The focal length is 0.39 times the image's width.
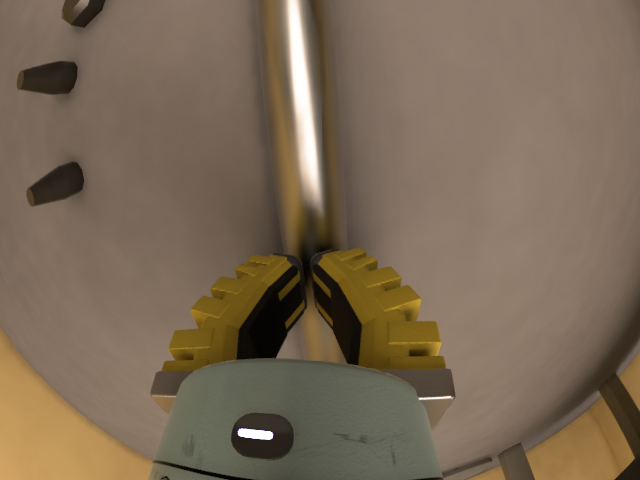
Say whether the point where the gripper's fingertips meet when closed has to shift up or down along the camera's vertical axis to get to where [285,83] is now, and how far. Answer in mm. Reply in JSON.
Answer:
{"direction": "up", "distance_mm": 88}

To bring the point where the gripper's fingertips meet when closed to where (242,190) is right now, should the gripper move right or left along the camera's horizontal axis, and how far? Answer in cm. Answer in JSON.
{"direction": "left", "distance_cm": 4.1}

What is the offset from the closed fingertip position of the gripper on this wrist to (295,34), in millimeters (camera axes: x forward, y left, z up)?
(-38, 5, 108)

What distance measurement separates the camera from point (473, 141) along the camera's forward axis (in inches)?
5.04

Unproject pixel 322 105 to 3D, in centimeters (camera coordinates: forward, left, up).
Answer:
(9.4, -0.1, 5.6)

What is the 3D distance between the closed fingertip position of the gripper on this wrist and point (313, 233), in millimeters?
27

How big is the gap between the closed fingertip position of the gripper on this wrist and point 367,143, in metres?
0.086

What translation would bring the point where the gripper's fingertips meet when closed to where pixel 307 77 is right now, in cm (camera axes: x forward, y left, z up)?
(-2.9, 0.0, 9.0)

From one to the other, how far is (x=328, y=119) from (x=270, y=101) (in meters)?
0.026

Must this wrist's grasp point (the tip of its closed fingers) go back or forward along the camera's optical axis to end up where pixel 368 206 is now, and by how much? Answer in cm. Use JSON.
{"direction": "forward", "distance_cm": 3.3}

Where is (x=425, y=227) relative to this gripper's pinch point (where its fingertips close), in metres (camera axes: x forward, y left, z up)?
(0.039, -0.075, 0.032)

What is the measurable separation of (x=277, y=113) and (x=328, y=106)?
0.022 metres

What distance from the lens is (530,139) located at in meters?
0.123

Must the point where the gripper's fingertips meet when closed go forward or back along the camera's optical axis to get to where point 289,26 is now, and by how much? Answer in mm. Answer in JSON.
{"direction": "back", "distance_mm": 40}

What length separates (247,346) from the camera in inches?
2.76

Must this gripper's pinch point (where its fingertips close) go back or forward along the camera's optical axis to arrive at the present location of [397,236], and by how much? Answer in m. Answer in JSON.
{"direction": "forward", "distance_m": 0.042}

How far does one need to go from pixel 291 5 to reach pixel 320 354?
0.196m

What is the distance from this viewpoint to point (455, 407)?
29.1 cm

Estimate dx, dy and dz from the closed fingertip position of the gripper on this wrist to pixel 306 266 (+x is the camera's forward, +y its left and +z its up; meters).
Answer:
(0.010, 0.001, 0.010)

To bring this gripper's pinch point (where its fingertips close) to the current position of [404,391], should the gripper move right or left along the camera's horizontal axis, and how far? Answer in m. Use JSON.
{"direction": "right", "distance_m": 0.023}
